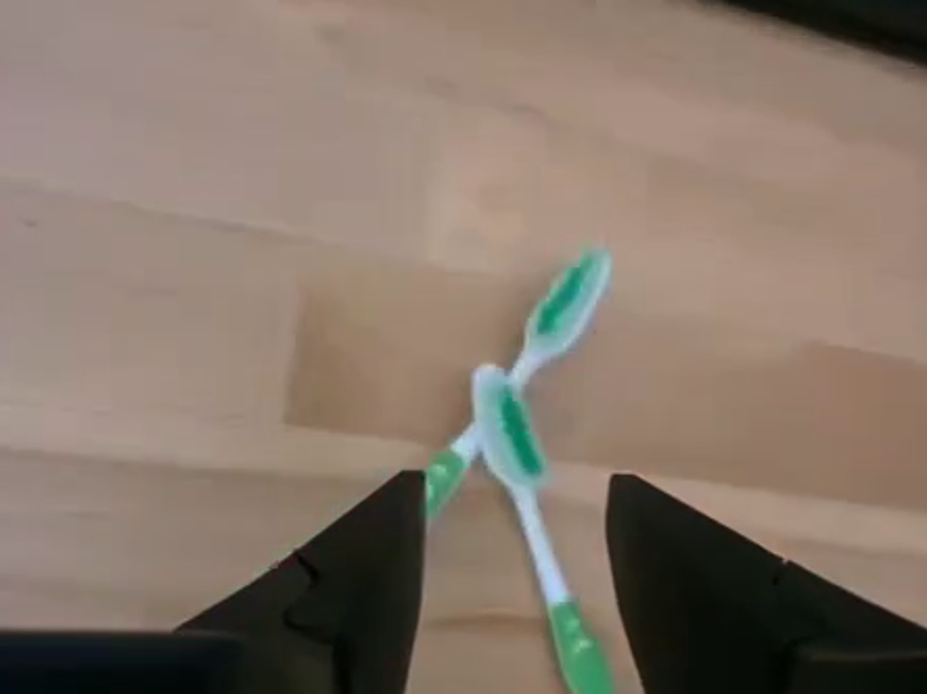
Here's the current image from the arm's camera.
Q1. Which way does the toothbrush at x=509, y=440 have to go in the picture to reach the handle at x=586, y=676? Up or down?
A1. Down

Q2. keeping the gripper still, which horizontal direction in the frame should the handle at x=586, y=676 go to line up with it?
A2. Left

Q3. fingertips short of the handle at x=586, y=676 after moving the gripper 3 cm forward? True or false?
A3. True

